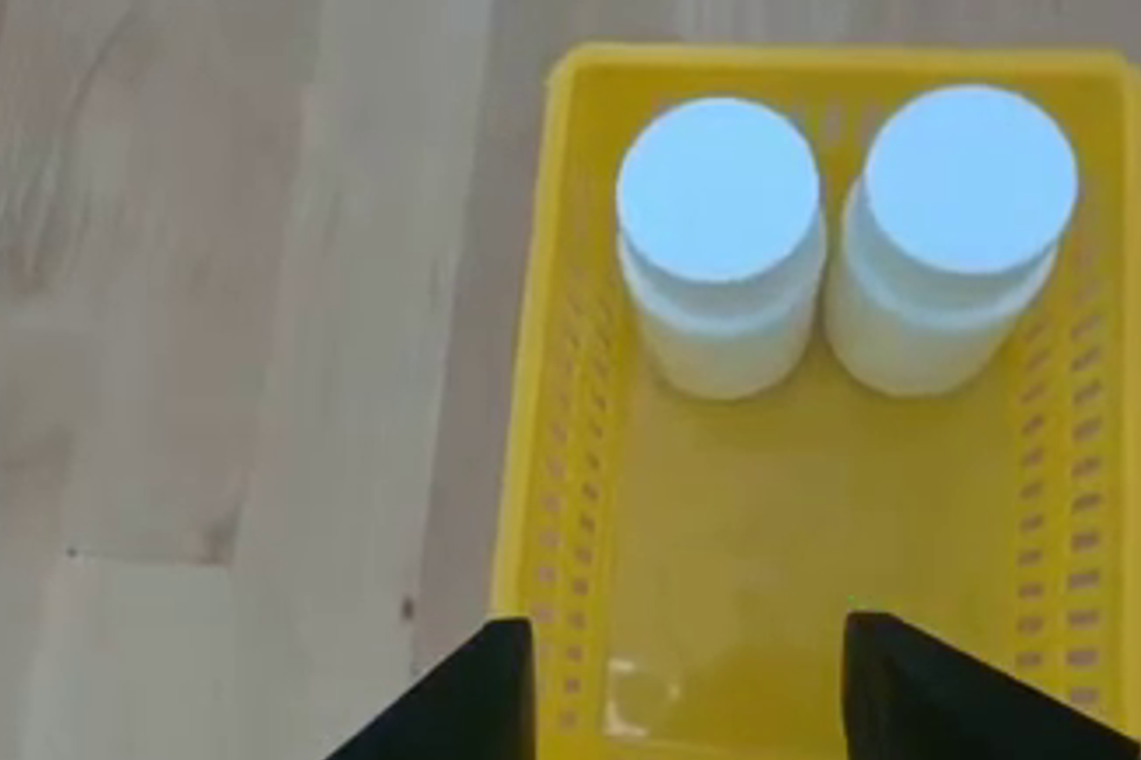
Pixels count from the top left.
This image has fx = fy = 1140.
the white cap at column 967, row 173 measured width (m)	0.035
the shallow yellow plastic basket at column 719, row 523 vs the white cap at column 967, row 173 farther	shallow yellow plastic basket
